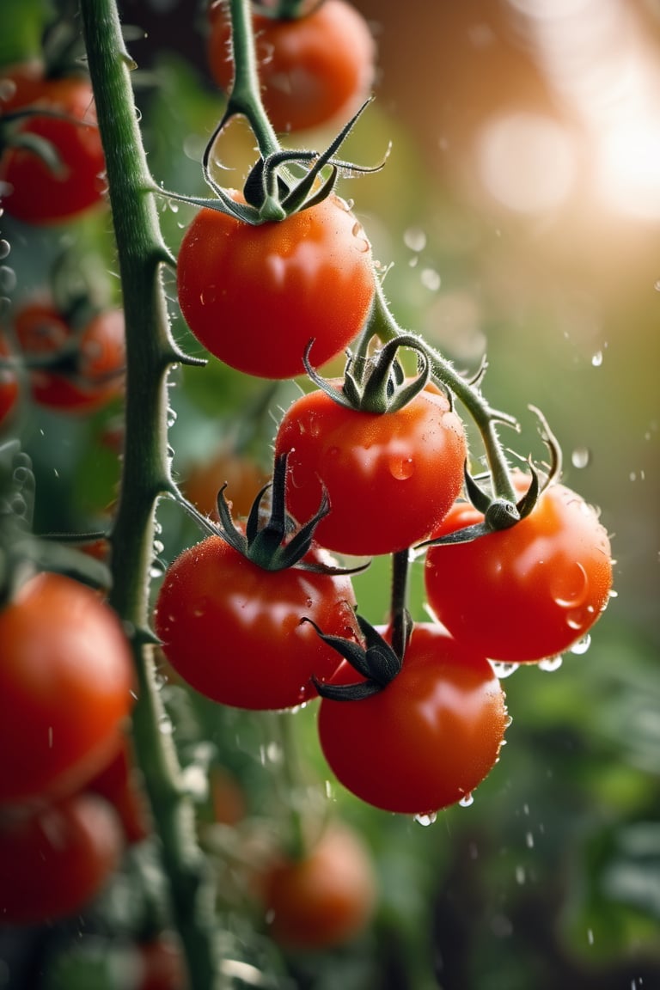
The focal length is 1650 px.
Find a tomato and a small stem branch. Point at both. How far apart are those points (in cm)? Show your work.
Tomato: pixel (250, 626), depth ≈ 27.7 cm
Small stem branch: pixel (459, 389), depth ≈ 28.5 cm
Difference across the image ≈ 5.4 cm
Depth difference = 28.5 - 27.7 = 0.8 cm
Distance = √(difference across the image² + depth difference²) = √(5.4² + 0.8²) = 5.5 cm
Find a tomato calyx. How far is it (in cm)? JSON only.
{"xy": [270, 529], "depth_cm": 27.8}
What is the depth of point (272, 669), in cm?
27.8
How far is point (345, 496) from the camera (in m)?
0.267
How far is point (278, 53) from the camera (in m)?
0.376
